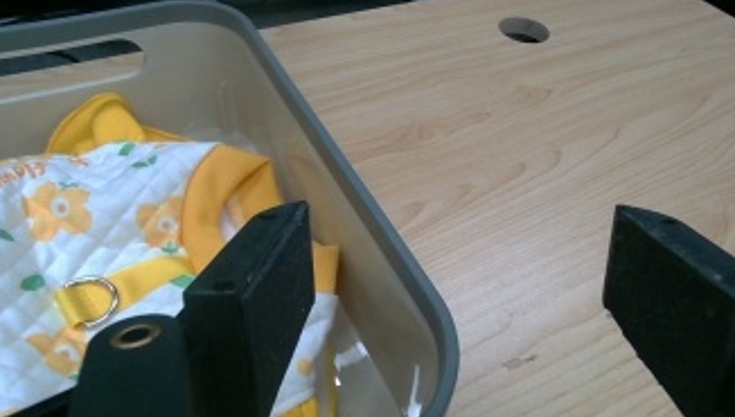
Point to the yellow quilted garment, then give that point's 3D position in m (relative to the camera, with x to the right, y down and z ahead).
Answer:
(57,244), at (-0.136, 0.016, 0.228)

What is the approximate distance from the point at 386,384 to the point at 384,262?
0.073 meters

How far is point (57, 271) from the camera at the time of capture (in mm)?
225

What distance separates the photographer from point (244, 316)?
0.229ft

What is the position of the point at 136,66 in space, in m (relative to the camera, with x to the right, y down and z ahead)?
(-0.135, -0.083, 0.300)

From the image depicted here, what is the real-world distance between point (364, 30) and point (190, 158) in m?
0.241

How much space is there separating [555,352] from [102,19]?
0.955ft

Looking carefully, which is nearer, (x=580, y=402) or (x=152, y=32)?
(x=580, y=402)

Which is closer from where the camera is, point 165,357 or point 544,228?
point 165,357

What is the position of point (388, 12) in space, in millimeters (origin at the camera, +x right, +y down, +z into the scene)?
(21, -187, 466)

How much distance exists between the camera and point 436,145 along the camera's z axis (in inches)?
13.56

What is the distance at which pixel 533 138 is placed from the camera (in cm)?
35.3

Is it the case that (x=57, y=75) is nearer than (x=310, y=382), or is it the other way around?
(x=310, y=382)

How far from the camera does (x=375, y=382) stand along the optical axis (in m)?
0.229

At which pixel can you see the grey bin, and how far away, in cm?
(386,267), 18.8 cm

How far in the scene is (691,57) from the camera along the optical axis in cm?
44.0

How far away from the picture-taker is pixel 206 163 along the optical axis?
0.884 feet

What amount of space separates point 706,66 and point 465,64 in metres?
0.236

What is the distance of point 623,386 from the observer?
0.232 m
